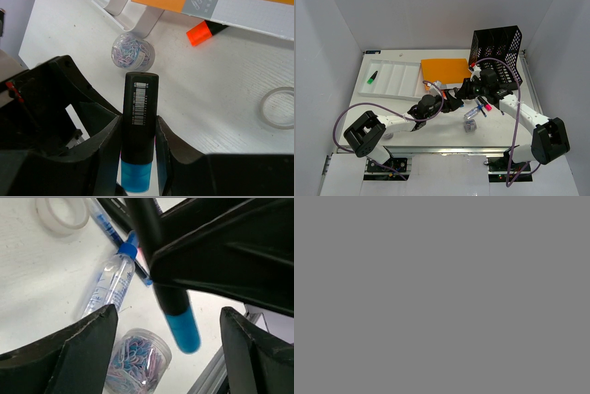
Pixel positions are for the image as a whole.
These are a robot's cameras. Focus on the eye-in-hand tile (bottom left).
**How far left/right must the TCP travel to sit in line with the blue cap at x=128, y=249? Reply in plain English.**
Lining my fingers up with the blue cap at x=128, y=249 takes a sideways move of 0.053 m to the left.

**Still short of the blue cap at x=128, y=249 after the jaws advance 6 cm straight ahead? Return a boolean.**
True

